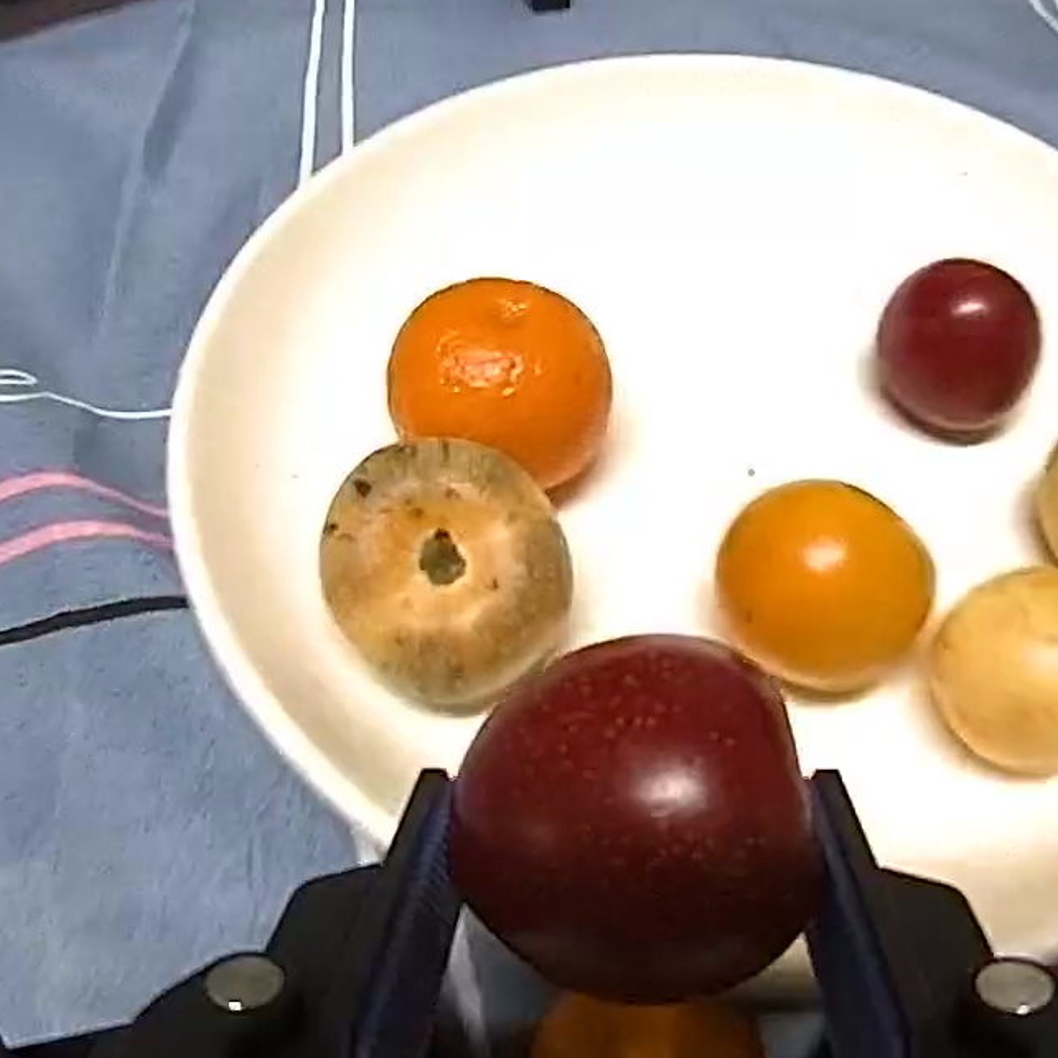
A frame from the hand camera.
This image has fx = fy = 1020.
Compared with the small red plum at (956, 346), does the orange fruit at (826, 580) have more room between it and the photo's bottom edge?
no
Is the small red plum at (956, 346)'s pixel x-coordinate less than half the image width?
no
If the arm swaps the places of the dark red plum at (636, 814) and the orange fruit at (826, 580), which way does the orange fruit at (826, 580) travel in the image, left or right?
left
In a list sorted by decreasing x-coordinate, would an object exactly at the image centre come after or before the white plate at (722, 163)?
after
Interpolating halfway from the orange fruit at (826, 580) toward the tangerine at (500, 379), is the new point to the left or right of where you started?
left
